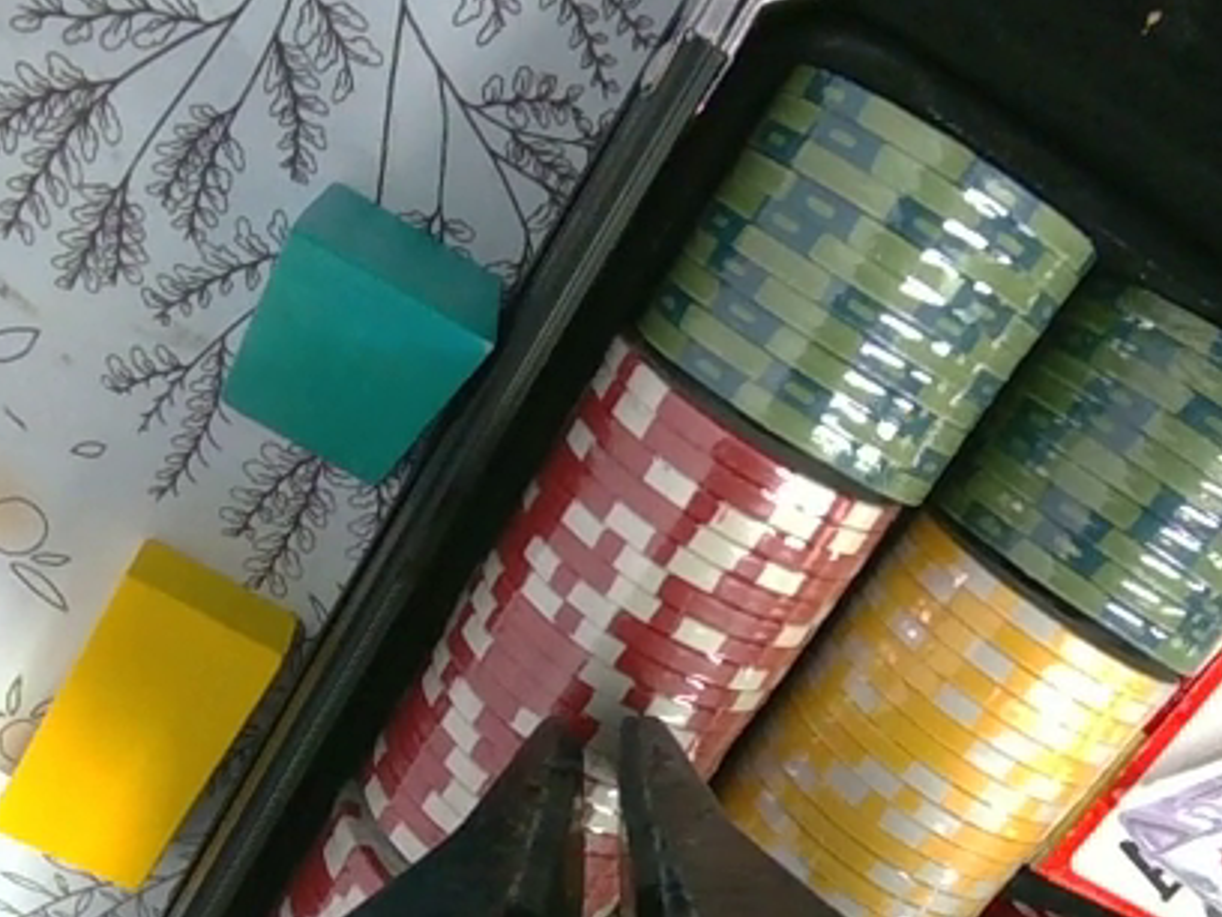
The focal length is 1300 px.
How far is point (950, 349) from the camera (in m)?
0.14
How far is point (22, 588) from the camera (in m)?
0.19
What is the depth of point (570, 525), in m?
0.15
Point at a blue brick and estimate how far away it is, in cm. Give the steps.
Location: (366, 343)
Opposite edges: (303, 447), (421, 235)
Size in the image = sqrt((421 - 303)**2 + (447 - 235)**2) = 243 px
True size ~ 3.0 cm
Depth = focal length * true size / size in the image = 1300 * 3.0 / 243 = 16.0 cm
